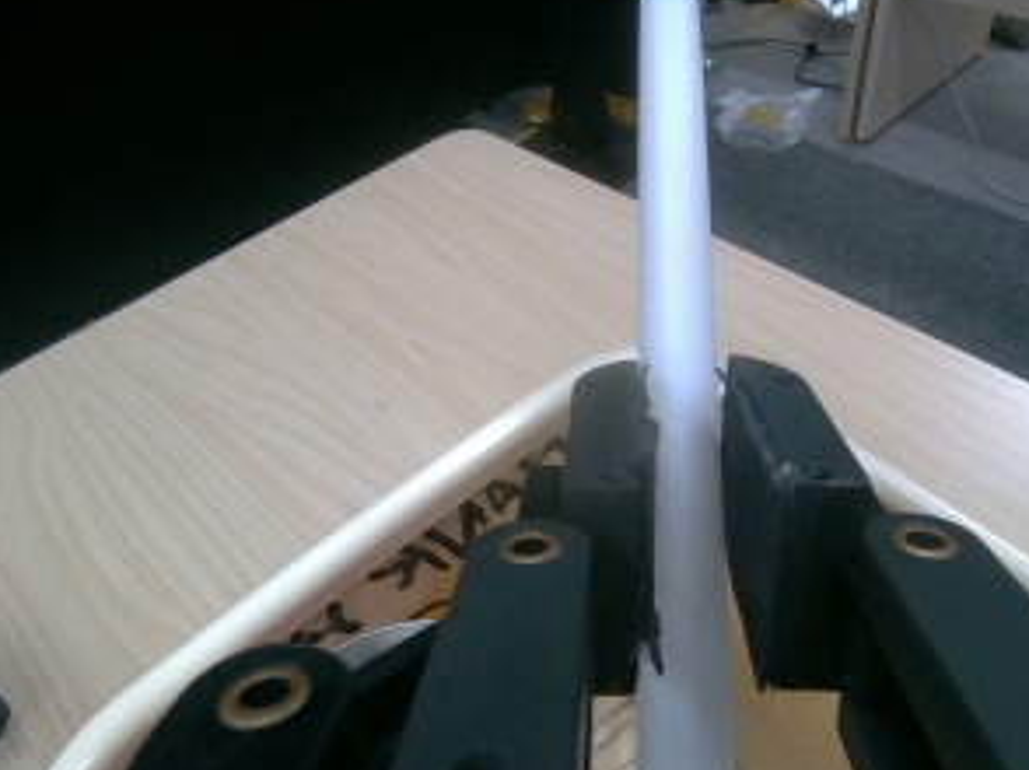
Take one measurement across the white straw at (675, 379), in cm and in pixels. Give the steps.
Physical size ≈ 1.0 cm
Endpoints: (645, 379), (719, 379)
Size in the image = 719 - 645 = 74 px
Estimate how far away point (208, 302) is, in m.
0.436
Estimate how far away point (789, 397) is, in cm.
9.1
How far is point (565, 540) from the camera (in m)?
0.069
